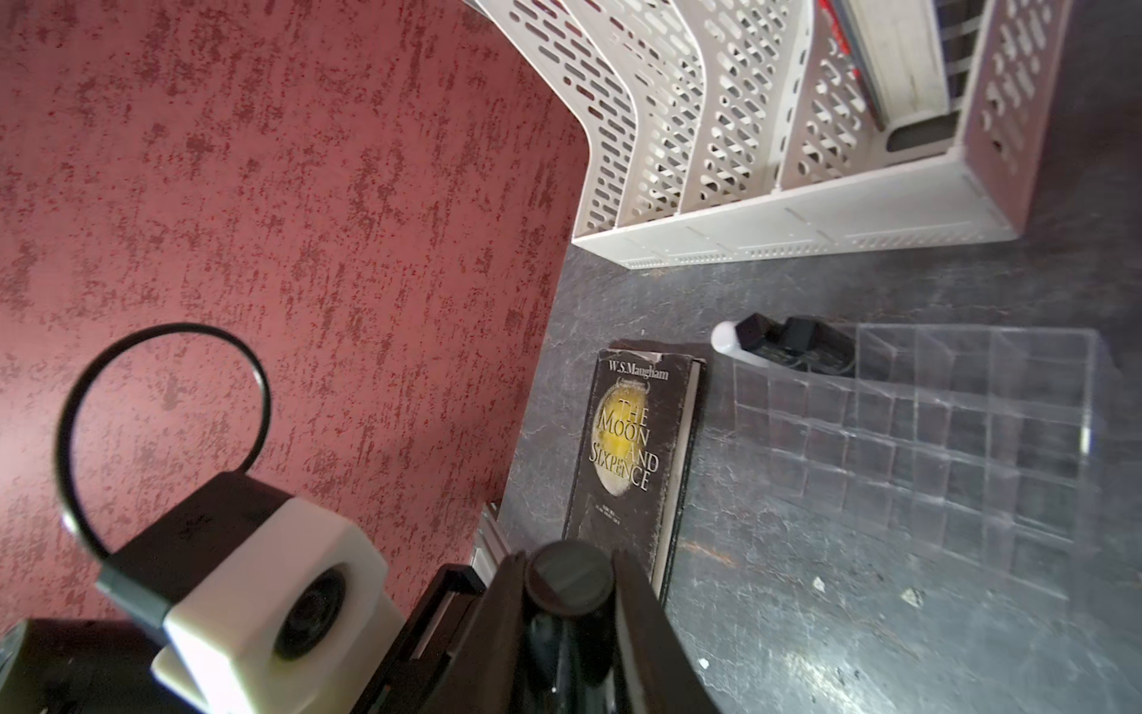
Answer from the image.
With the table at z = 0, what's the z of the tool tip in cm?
23.4
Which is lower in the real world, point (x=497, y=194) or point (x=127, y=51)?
point (x=497, y=194)
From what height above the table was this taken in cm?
29.2
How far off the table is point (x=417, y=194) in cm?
22.6
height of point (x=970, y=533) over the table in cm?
0.0
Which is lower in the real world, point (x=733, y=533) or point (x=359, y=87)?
point (x=733, y=533)
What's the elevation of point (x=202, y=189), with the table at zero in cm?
45.3
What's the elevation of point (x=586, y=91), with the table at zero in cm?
11.3
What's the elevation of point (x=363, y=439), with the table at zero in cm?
22.0
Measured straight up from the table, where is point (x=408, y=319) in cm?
19.8
